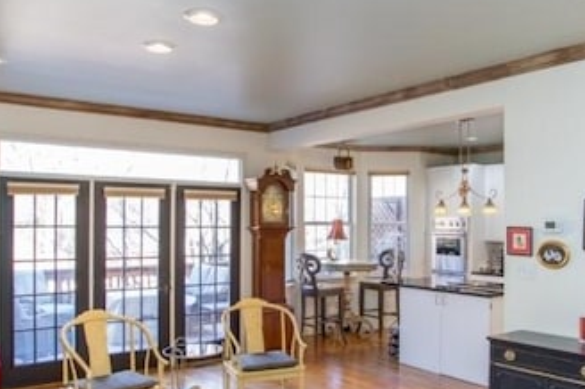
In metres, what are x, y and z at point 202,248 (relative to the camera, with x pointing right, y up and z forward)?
(-0.98, -0.61, 6.55)

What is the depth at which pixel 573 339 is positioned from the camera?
3.58 metres

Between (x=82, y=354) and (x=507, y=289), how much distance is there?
406cm

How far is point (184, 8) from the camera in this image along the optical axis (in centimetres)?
319

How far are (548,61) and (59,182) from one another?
4.39 metres

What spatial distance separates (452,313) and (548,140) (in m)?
2.48

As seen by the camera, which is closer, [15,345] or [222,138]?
[15,345]

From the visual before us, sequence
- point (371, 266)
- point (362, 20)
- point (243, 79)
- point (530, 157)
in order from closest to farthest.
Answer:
point (362, 20) → point (530, 157) → point (243, 79) → point (371, 266)

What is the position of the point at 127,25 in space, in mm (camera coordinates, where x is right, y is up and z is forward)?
(-932, 956, 3509)

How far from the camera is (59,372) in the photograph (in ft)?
18.8

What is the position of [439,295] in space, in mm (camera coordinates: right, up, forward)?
(1526, -1043, 5940)

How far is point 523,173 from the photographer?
13.2ft

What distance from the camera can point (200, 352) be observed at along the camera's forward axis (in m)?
6.47

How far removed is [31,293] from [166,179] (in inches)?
67.1

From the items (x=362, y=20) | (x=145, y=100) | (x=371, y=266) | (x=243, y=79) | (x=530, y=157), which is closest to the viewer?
(x=362, y=20)

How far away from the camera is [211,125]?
659 centimetres

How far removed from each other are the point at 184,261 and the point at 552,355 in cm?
408

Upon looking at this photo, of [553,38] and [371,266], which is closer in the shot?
[553,38]

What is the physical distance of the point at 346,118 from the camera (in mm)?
5724

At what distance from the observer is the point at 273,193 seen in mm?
6720

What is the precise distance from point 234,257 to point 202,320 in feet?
2.56

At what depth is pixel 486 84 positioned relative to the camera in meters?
4.30
